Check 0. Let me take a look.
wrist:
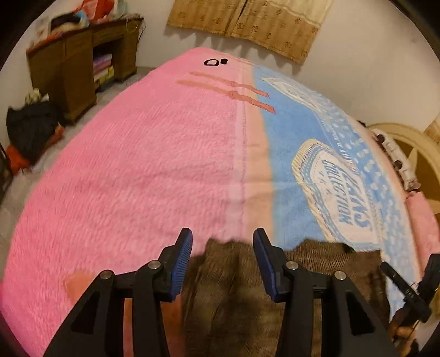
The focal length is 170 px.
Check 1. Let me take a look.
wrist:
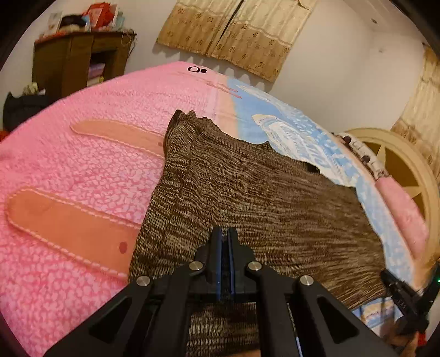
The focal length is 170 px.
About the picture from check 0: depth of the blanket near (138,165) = 19.5cm.
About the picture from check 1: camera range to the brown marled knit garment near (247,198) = 16.1cm.
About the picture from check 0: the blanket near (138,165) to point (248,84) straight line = 49.4cm.
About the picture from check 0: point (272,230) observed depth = 20.5cm.
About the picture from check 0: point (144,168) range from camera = 19.5cm.
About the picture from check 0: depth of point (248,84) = 50.1cm.
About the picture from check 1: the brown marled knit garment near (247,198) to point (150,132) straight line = 13.0cm.
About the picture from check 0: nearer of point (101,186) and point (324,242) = Point (101,186).
